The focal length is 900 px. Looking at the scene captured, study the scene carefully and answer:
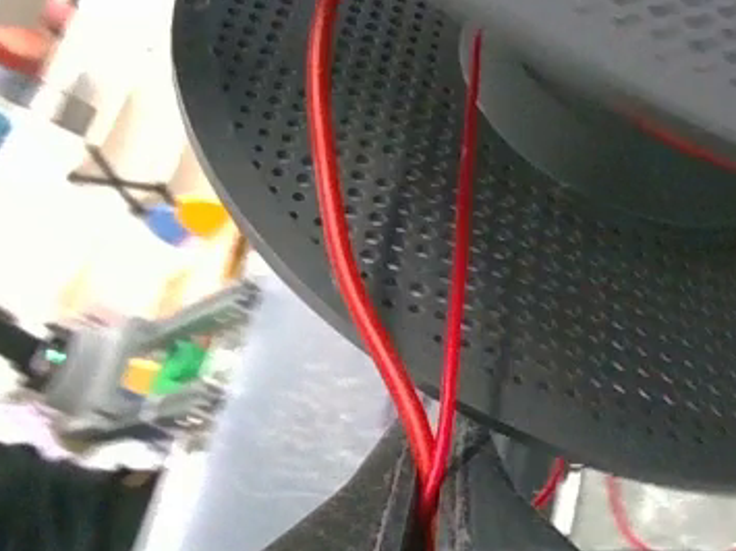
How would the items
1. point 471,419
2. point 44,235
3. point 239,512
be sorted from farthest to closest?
point 44,235 → point 239,512 → point 471,419

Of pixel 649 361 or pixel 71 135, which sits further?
pixel 71 135

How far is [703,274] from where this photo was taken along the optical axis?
17.0 centimetres

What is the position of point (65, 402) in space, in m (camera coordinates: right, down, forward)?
(-0.356, 0.153, 1.115)

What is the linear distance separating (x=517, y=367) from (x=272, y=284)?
81.5cm

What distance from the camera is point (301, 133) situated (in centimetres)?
17.2

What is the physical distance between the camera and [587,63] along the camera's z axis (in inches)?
3.57

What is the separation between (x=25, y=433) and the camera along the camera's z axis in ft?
4.306

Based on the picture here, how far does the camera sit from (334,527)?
9.3cm

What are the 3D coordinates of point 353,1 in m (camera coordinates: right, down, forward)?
(-0.003, -0.059, 0.200)

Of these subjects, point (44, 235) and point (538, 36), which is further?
point (44, 235)

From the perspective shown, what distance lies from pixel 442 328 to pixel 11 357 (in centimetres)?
103.9

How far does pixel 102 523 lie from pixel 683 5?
1.163 meters

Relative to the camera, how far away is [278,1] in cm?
19.2

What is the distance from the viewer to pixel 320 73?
175 mm

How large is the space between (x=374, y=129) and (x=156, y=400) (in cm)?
88.0

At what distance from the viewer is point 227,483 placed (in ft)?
2.698
